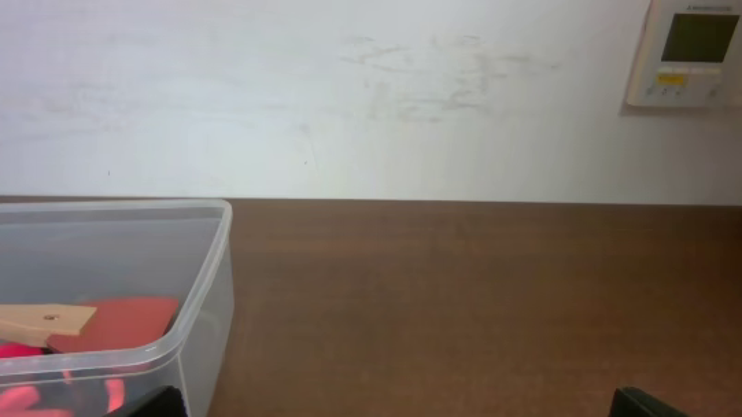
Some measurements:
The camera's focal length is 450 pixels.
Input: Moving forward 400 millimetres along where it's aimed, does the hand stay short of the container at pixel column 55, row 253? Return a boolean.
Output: False
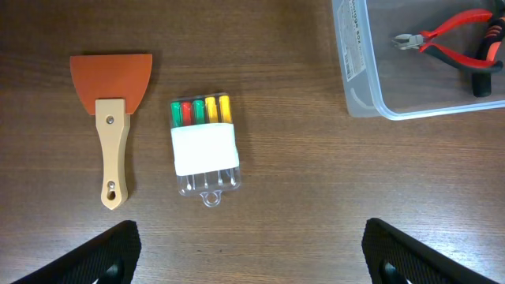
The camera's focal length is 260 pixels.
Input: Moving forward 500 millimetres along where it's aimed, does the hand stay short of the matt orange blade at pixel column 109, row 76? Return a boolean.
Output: False
